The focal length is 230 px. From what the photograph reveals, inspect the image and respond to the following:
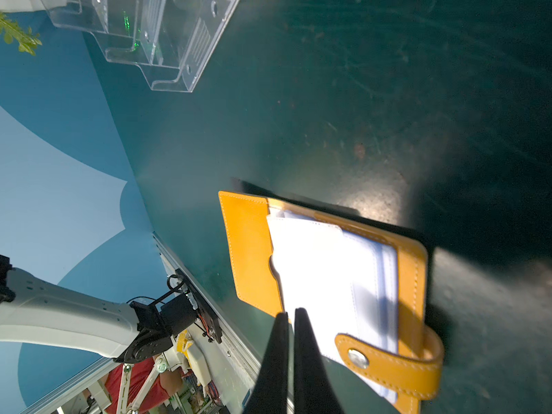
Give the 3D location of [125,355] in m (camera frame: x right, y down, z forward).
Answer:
(-0.242, 0.221, 0.400)

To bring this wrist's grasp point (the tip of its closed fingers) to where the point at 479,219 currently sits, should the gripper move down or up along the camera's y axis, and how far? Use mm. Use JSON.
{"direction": "up", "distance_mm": 39}

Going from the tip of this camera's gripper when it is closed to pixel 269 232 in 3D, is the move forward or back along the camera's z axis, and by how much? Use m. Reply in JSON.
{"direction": "forward", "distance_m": 0.074}

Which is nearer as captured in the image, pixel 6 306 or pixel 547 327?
pixel 547 327

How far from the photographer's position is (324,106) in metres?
0.106

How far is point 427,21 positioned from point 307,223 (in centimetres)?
9.4

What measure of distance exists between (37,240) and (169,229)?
0.344 meters

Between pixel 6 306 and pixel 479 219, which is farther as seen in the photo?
pixel 6 306

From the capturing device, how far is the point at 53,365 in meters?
0.673

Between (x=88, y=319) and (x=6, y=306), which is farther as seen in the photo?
(x=88, y=319)

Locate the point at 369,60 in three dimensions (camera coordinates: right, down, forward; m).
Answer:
(0.035, -0.052, 0.083)

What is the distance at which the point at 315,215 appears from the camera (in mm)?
131

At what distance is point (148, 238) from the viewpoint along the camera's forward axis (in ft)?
2.408

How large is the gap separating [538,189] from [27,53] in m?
0.786

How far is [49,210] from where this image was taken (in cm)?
57.7

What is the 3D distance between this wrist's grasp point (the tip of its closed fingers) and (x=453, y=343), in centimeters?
7.5

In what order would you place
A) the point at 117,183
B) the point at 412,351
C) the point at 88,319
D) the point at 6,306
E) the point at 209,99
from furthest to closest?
the point at 117,183, the point at 88,319, the point at 6,306, the point at 209,99, the point at 412,351

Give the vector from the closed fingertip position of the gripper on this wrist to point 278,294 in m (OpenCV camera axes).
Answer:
(0.000, 0.021, 0.093)

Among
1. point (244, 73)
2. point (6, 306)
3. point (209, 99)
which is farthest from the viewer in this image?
point (6, 306)

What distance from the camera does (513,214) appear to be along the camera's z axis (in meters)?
0.070

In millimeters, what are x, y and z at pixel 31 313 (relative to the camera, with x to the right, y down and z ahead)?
(-280, 113, 285)

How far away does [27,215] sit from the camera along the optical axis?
55.6cm

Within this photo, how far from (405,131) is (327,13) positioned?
0.055 meters

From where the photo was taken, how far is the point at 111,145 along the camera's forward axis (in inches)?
24.06

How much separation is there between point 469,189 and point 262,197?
12.0cm

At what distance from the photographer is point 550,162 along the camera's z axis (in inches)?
2.34

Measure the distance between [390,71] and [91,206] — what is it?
756 mm
